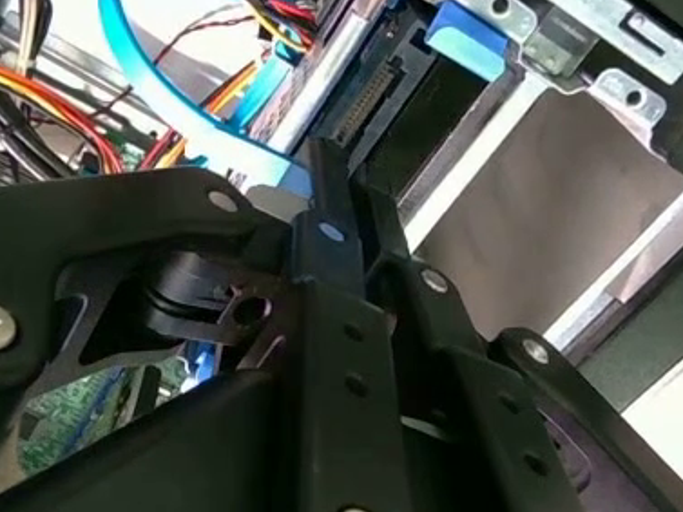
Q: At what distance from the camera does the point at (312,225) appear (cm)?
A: 12.4
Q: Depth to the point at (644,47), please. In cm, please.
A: 14.0
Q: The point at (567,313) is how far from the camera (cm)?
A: 17.4
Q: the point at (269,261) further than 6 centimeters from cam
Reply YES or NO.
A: YES.
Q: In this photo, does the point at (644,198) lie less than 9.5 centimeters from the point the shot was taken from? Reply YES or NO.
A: NO.
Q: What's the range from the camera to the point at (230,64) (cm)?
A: 30.7
